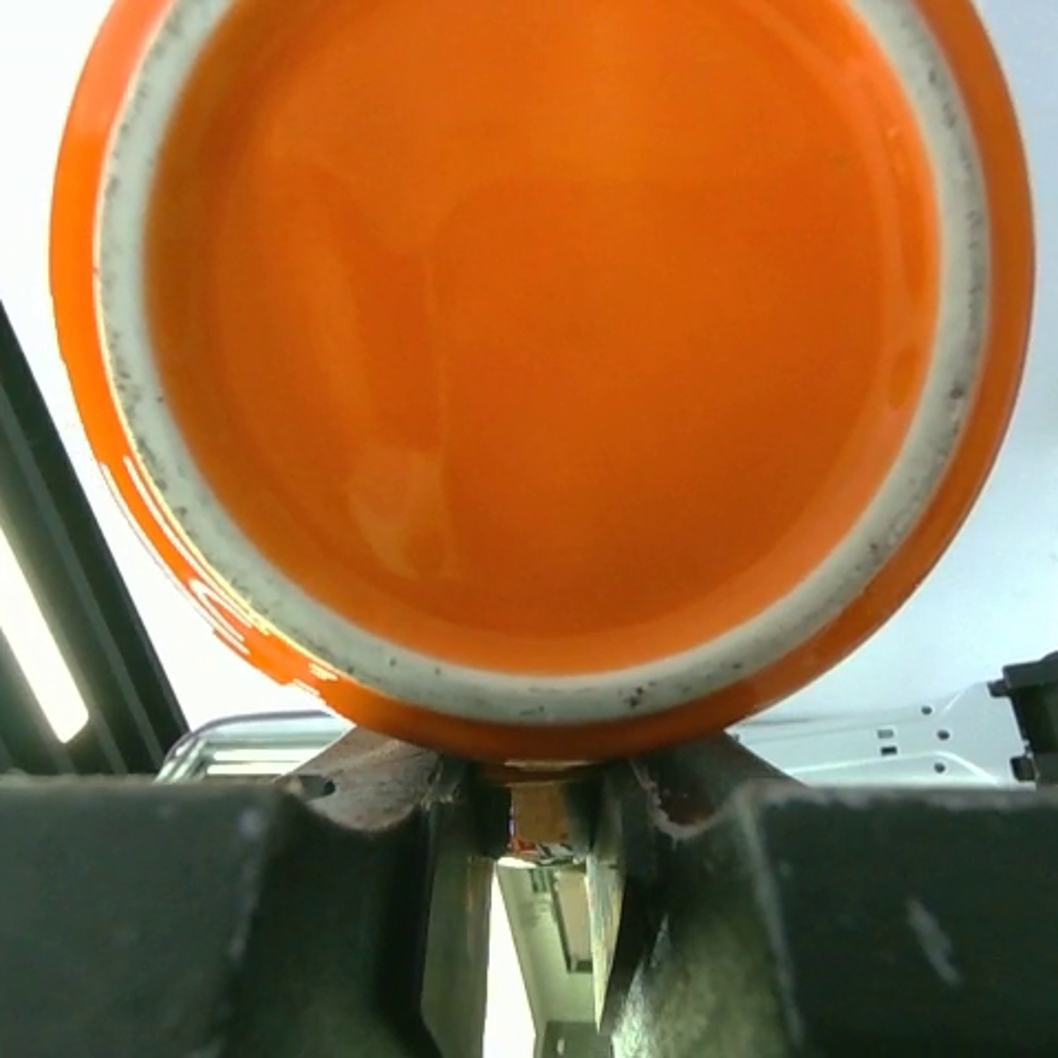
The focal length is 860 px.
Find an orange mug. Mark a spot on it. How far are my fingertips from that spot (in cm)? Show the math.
Where the fingertips would meet: at (540, 629), depth ≈ 14.9 cm
Orange mug: at (543, 362), depth ≈ 7.1 cm
Forward = object depth − fingertip depth = 7.1 − 14.9 = -7.8 cm
Right of the fingertips ≈ 0.1 cm
Down from the fingertips ≈ -3.1 cm
Total distance = √(forward² + right² + down²) = √((-7.8)² + 0.1² + (-3.1)²) = 8.4 cm
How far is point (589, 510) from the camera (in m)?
0.07
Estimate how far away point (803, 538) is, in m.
0.07
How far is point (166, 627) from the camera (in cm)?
91.9
